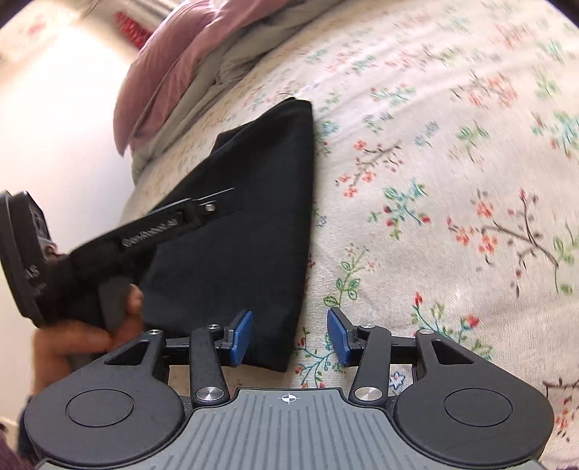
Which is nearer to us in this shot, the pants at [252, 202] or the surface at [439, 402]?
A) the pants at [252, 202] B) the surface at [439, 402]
B

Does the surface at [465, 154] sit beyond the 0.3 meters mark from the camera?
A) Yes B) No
B

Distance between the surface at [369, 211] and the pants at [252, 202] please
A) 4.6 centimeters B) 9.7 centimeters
B

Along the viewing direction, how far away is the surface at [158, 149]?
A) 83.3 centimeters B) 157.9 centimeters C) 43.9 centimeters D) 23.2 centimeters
A

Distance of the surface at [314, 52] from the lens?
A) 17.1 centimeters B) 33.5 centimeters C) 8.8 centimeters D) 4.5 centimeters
B

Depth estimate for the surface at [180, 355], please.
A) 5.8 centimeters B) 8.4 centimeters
B

